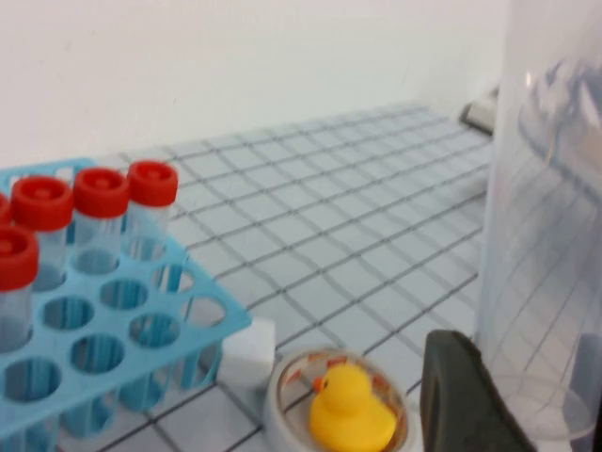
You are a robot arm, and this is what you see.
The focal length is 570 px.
Of the spot at pixel <119, 132> and the spot at pixel <125, 429>, which has the smaller depth? Answer: The spot at pixel <125, 429>
Of the two, the spot at pixel <331, 51> and the spot at pixel <262, 30>, which one is farther back? Answer: The spot at pixel <331, 51>
Give me the range from the camera to the spot at pixel <281, 251>. Roughly is fine. Answer: 20 in
Which is farther from the spot the photo was taken from, the spot at pixel <354, 65> or the spot at pixel <234, 238>? Answer: The spot at pixel <354, 65>
